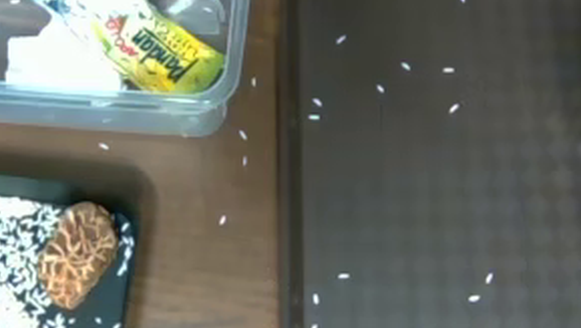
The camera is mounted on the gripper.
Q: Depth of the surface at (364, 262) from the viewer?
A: about 408 mm
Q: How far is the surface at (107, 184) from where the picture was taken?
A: about 411 mm
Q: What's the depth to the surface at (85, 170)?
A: about 412 mm
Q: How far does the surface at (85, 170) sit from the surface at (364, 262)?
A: about 186 mm
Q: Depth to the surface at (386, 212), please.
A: about 416 mm
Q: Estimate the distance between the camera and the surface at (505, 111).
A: about 435 mm
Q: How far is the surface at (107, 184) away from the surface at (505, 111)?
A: about 258 mm
